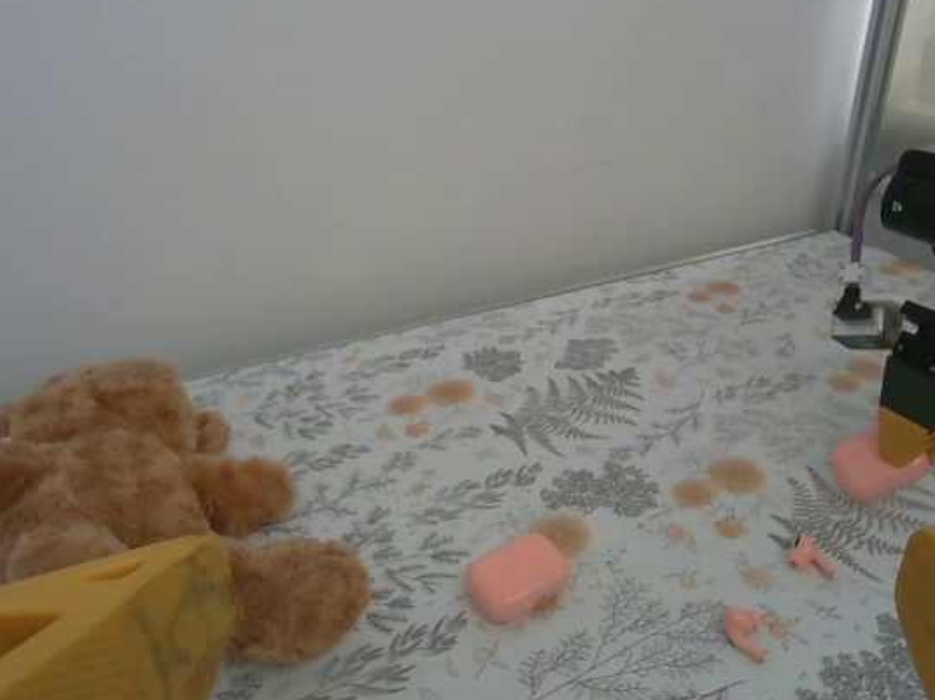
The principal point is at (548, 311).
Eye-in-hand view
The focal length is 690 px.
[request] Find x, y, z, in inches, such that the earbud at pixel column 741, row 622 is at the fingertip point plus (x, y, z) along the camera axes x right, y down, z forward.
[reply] (4.2, 5.5, 11.6)
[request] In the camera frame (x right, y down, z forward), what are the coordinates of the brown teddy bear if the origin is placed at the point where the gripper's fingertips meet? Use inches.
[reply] (-10.2, 2.2, 12.2)
